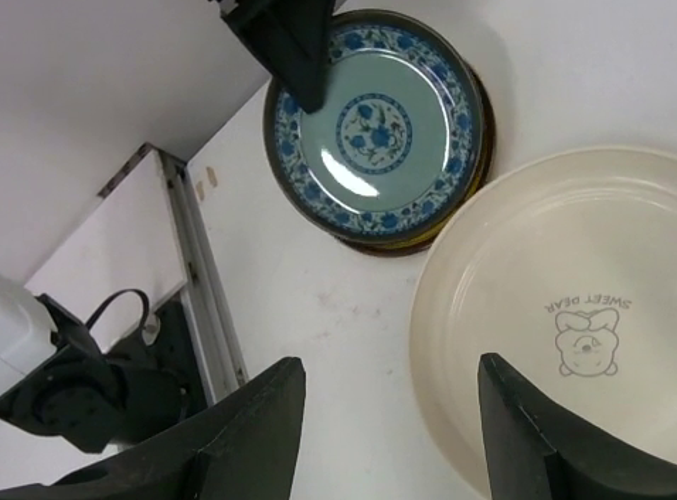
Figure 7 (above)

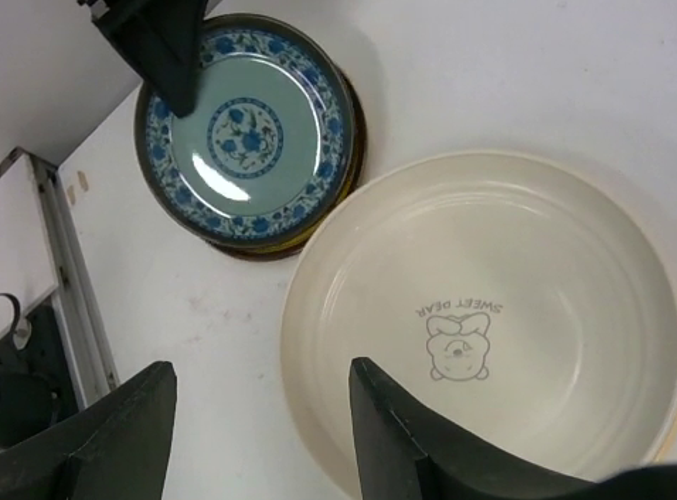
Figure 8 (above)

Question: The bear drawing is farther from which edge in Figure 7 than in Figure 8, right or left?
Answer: left

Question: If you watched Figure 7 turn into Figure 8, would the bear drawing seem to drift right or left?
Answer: left

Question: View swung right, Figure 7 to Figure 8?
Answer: yes

